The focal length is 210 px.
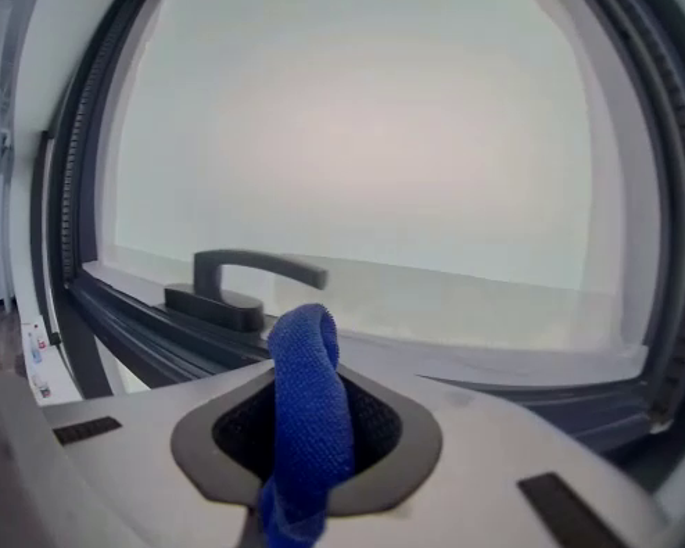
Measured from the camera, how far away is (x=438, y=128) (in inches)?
5.06

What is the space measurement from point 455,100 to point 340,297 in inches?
7.05

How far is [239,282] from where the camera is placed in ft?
0.62

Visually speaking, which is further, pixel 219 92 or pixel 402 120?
pixel 219 92

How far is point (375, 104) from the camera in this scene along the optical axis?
134 mm

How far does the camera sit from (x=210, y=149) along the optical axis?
17.2cm

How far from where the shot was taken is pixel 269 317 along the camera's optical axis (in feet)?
0.59

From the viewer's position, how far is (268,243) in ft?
0.57

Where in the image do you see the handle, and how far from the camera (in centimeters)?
[208, 278], 15.9 centimeters

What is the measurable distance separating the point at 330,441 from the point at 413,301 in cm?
11.9

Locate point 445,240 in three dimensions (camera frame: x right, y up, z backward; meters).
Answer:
(0.074, 0.023, -0.143)

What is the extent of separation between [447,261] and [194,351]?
0.680ft

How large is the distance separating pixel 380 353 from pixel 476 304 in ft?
0.26

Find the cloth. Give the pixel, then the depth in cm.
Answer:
(308,397), 6.5 cm

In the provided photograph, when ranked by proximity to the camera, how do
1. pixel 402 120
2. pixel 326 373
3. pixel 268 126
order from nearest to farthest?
pixel 326 373
pixel 402 120
pixel 268 126

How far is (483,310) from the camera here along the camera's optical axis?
145mm

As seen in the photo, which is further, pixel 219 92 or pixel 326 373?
pixel 219 92

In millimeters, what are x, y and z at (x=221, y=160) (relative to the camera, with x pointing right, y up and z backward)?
(-121, 116, -171)

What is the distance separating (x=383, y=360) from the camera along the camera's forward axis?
0.464ft
